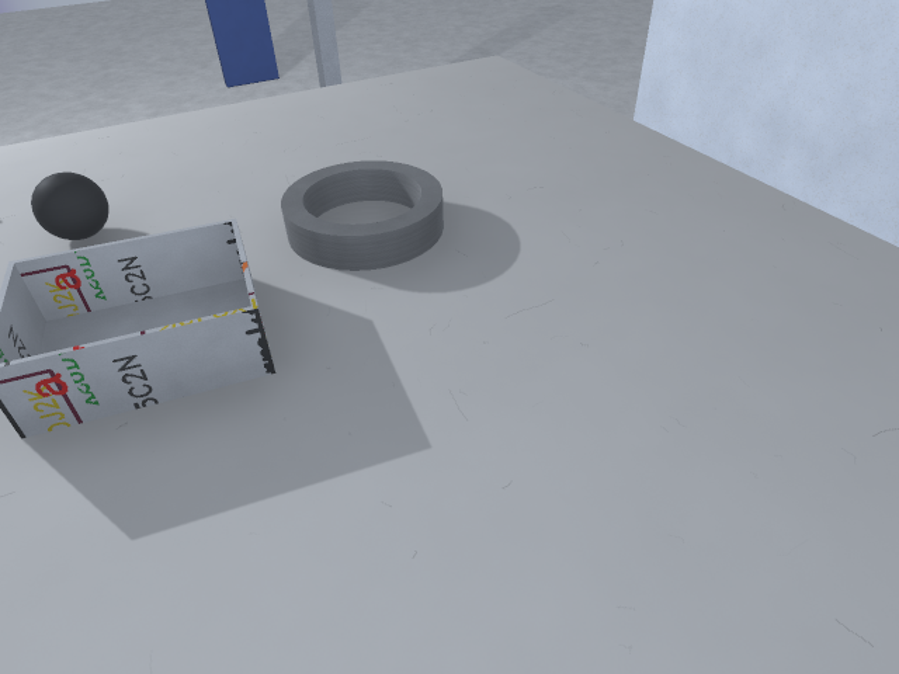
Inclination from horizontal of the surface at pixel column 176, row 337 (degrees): 90°
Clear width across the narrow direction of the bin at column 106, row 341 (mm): 84 mm
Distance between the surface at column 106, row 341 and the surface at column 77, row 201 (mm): 169 mm
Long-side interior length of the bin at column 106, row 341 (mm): 107 mm
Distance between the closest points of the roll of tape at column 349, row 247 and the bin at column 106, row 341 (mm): 34 mm
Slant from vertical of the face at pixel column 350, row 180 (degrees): 0°
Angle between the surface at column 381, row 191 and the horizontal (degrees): 90°
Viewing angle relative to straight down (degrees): 50°
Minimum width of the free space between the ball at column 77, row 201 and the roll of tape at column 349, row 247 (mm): 115 mm
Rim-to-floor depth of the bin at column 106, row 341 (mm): 37 mm
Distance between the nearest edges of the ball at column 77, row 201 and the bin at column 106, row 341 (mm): 74 mm
